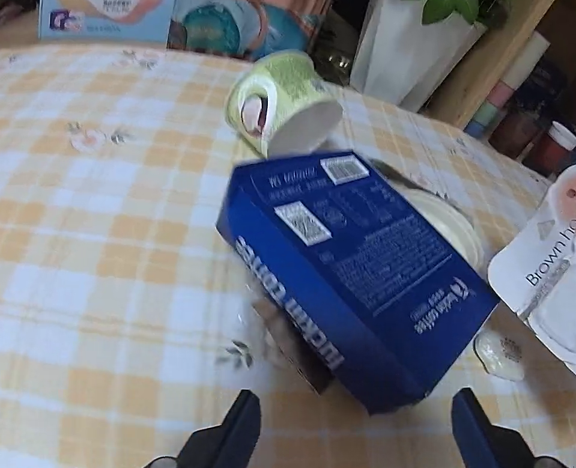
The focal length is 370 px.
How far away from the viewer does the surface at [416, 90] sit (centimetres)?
50.0 cm
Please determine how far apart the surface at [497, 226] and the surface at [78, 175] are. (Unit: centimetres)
39.2 cm
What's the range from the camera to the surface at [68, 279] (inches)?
7.3 in
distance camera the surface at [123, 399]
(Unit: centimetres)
15.0 cm
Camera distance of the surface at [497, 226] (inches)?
13.8 in
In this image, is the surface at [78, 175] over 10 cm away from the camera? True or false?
True
